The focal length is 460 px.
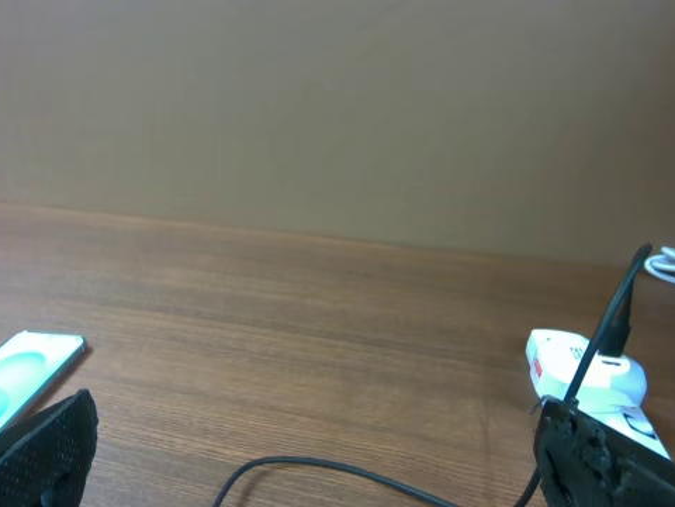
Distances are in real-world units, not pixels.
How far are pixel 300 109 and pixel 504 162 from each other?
264 mm

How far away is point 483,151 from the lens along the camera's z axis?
573 mm

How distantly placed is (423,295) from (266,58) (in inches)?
13.53

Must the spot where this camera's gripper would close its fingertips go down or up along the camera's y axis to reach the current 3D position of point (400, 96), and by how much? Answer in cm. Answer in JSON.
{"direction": "up", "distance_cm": 22.5}

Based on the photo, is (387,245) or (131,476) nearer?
(131,476)

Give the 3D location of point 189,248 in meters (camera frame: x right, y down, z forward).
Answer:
(-0.194, -0.006, 0.590)

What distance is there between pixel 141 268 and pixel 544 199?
507 millimetres

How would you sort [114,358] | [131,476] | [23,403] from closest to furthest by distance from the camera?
[131,476], [23,403], [114,358]

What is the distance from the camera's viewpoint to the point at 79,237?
0.602 metres

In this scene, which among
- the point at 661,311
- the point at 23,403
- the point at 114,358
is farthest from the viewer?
the point at 661,311

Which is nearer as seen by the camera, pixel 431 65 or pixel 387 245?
pixel 431 65

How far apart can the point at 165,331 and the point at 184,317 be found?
2.7 centimetres

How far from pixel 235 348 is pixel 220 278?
135 mm

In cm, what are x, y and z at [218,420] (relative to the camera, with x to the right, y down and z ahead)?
(-8.8, 12.3, 33.1)

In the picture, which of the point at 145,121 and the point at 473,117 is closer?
the point at 473,117

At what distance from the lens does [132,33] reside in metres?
0.564

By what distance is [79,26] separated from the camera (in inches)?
22.41

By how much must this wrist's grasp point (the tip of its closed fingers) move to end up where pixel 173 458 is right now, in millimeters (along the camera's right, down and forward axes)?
(-105, 103, 205)

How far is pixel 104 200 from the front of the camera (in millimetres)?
674

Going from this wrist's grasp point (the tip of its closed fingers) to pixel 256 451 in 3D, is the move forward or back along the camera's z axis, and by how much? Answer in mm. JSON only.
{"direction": "forward", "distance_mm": 215}

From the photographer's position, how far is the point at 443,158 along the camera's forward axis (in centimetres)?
58.3

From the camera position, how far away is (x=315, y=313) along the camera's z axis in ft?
1.539

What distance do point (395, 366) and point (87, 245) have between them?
42.9cm

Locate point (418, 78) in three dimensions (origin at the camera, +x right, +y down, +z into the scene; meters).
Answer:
(0.096, -0.208, 0.546)

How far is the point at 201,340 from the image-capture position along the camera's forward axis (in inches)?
16.44

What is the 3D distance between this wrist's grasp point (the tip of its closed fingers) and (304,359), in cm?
31.4

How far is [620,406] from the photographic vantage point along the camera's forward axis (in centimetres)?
32.3
